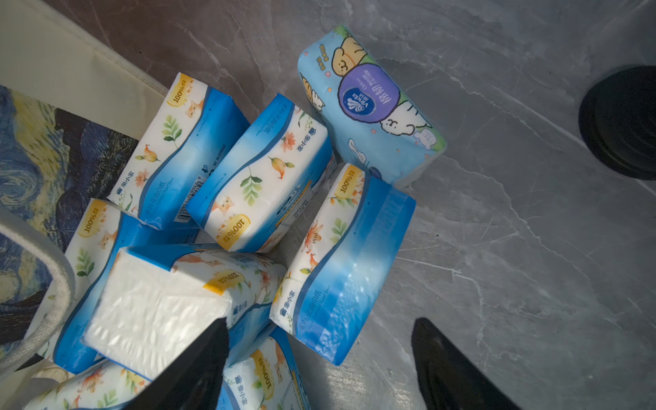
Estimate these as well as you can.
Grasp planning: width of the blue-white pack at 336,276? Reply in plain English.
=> Best guess: 68 millimetres.
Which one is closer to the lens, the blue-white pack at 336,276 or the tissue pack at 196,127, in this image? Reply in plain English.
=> Looks like the blue-white pack.
